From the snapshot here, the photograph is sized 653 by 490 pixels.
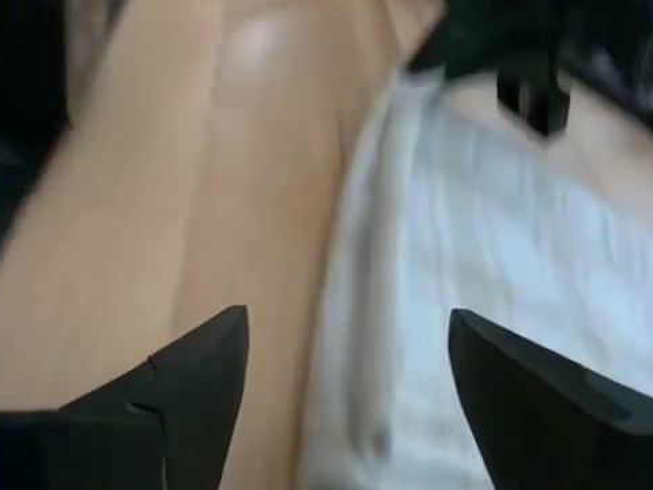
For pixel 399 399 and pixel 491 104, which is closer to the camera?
pixel 399 399

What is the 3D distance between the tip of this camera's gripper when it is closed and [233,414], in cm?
3.5

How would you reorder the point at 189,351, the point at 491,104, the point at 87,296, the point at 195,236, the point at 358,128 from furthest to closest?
the point at 491,104
the point at 358,128
the point at 195,236
the point at 87,296
the point at 189,351

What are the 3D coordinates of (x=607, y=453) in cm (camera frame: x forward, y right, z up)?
(5.9, 3.7, -2.7)

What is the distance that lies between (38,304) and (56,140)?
59mm

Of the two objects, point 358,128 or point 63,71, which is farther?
point 358,128

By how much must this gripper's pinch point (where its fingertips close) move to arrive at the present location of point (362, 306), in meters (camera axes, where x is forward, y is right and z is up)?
(0.062, 0.007, -0.005)

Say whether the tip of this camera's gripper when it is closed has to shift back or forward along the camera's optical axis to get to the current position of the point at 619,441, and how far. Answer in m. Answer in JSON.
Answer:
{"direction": "back", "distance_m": 0.053}

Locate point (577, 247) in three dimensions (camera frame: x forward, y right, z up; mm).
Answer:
(288, 161, -1)

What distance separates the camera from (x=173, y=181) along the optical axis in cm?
15.7

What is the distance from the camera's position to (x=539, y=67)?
10.51 inches

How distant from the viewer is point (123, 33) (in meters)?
0.190

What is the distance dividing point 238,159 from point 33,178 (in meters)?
0.076

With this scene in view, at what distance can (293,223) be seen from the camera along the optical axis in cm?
17.7

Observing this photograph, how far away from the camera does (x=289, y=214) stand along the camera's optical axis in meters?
0.180

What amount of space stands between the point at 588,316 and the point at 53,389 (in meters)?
0.252

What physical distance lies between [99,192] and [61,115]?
25 millimetres

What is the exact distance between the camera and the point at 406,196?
223mm

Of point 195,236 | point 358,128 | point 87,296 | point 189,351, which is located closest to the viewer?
point 189,351

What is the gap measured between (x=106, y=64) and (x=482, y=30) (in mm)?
193

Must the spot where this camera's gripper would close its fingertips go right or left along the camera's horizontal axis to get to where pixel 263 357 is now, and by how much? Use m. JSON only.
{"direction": "left", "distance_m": 0.026}

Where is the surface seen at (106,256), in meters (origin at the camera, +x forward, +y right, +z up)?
(0.128, -0.065, -0.003)

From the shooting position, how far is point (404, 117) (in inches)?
10.31

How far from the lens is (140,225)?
140mm

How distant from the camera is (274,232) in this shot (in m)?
0.169

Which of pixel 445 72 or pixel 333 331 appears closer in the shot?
pixel 333 331

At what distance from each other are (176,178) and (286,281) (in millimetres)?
55
